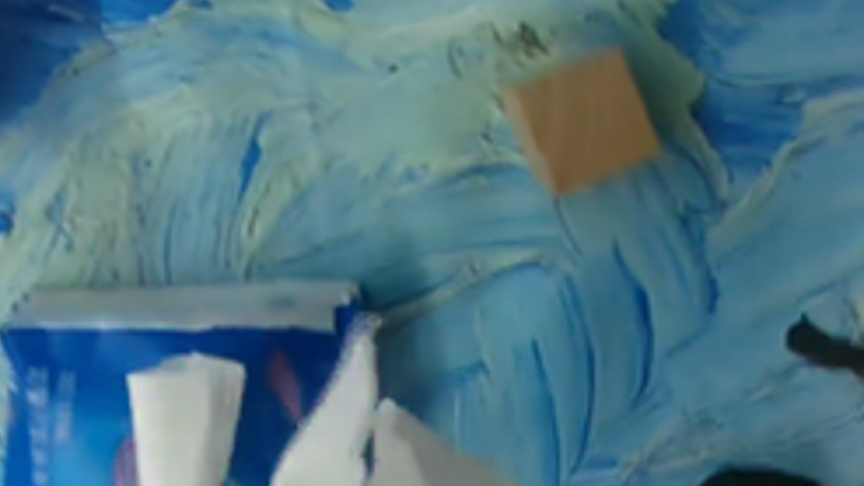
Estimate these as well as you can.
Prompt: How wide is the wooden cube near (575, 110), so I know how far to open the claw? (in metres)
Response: 0.032 metres

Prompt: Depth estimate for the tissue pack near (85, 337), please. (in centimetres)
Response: 39.6 centimetres

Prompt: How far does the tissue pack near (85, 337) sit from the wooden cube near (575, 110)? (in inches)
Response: 5.4 inches

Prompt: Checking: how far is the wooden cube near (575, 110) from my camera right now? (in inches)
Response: 15.9 inches

